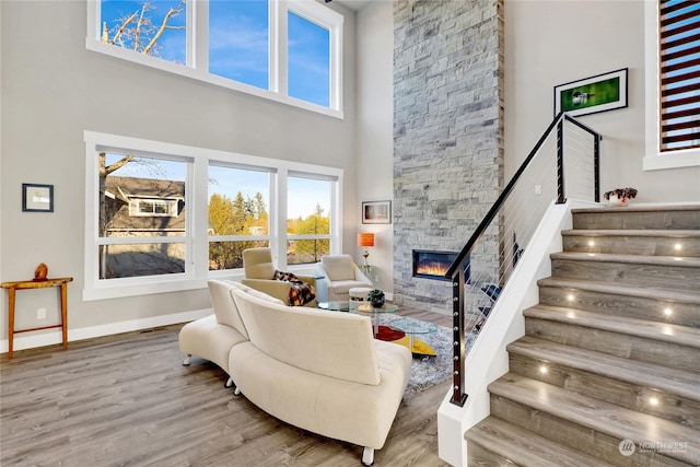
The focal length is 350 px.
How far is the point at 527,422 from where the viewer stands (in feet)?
6.31

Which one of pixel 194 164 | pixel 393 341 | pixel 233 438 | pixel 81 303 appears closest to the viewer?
pixel 233 438

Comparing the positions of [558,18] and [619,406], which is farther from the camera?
[558,18]

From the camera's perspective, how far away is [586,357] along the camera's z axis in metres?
2.04

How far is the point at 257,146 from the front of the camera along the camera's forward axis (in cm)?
579

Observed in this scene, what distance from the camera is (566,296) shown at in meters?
2.47

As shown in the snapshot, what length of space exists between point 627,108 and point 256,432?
16.2ft

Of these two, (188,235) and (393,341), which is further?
(188,235)

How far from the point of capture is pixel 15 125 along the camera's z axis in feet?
12.7

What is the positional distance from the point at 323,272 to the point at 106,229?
10.1 feet

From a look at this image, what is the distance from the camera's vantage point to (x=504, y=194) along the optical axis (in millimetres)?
2459

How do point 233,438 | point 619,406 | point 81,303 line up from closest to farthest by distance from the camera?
1. point 619,406
2. point 233,438
3. point 81,303

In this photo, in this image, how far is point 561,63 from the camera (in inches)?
177

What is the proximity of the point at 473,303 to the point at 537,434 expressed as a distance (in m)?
3.38

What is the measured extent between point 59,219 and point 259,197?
106 inches

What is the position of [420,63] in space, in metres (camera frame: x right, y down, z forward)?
(1.19, -2.87, 5.92)

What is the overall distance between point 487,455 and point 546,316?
0.96 metres

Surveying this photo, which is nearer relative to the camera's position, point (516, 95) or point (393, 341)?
point (393, 341)

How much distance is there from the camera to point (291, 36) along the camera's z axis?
644 cm

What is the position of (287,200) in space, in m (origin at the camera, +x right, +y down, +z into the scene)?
(-1.12, -0.58, 6.21)

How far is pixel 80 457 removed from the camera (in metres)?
2.07

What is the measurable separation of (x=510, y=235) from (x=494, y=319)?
2.98m

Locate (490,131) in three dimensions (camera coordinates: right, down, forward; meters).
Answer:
(2.01, -1.45, 5.01)
